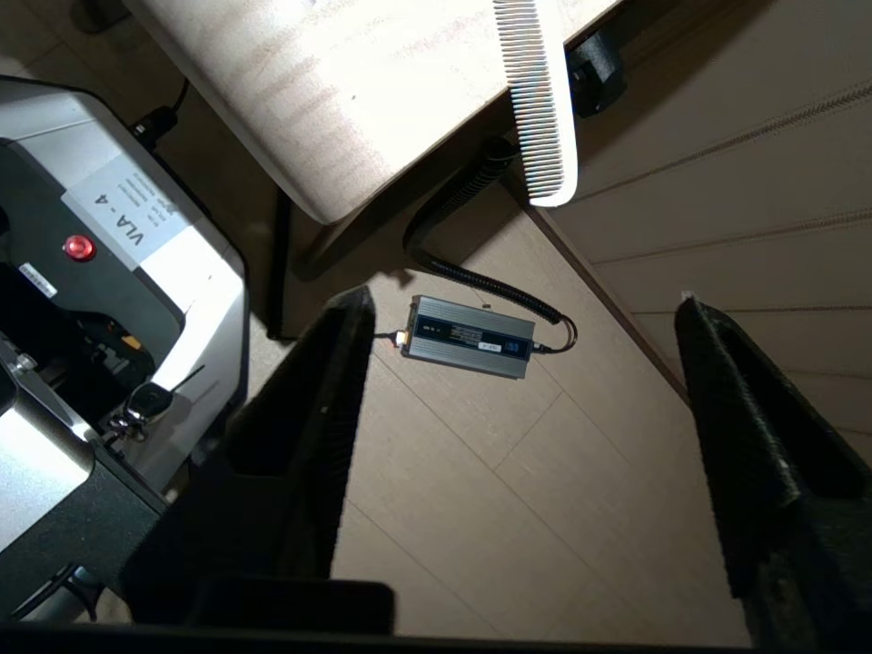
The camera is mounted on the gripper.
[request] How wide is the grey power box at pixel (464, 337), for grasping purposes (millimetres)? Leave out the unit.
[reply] 106
